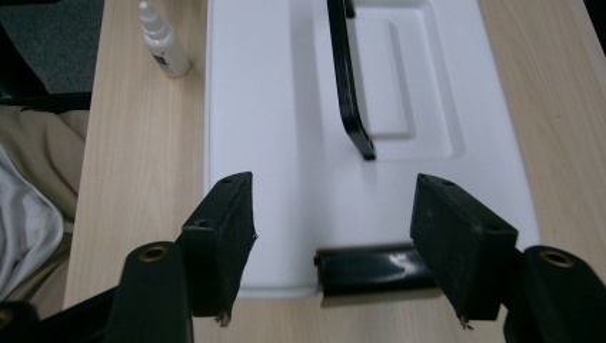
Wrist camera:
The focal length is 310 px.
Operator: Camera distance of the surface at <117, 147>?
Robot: 31.2 cm
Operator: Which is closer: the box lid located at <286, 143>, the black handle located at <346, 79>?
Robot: The black handle
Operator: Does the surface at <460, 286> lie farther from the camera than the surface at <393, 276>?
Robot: No
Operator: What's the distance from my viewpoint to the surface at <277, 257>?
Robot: 14.9 cm
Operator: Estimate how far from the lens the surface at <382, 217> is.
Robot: 15.8 cm
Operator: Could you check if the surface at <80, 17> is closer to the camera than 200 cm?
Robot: Yes
